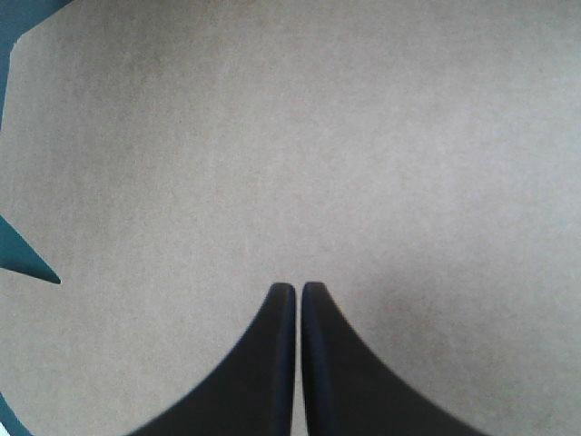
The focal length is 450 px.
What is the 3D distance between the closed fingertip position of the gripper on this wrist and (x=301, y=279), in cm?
5.8

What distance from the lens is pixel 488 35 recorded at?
0.499 ft

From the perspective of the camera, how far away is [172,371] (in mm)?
217

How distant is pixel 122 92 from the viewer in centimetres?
25.5

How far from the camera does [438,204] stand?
153 millimetres

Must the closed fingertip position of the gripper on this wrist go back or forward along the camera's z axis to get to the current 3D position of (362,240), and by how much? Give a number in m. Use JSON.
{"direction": "forward", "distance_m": 0.043}

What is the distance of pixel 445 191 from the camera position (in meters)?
0.155

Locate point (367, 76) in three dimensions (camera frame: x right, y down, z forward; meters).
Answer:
(0.030, -0.047, 0.174)

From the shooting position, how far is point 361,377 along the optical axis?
0.075m

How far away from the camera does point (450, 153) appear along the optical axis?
15.5 cm

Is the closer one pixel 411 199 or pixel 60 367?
pixel 411 199

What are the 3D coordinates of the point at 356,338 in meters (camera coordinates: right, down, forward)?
(0.013, 0.028, 0.089)

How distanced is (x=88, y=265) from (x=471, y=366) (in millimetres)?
209

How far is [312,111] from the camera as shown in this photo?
0.611 ft

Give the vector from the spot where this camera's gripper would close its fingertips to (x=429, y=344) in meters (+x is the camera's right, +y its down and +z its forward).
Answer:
(0.045, 0.017, 0.027)

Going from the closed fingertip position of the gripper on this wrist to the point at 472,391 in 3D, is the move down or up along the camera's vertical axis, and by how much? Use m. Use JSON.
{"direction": "down", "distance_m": 0.029}

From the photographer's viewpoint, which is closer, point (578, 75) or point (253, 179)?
point (578, 75)

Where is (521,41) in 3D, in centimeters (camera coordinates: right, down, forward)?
(7.5, -5.0, 14.7)

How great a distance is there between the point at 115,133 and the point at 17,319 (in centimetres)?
14.5

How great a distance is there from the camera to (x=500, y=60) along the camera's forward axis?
0.149m

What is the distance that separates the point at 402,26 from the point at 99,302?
0.209 metres

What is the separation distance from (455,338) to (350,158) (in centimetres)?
7.3

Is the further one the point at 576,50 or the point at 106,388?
the point at 106,388

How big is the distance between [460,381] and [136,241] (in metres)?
0.169

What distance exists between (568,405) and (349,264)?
7.7 cm
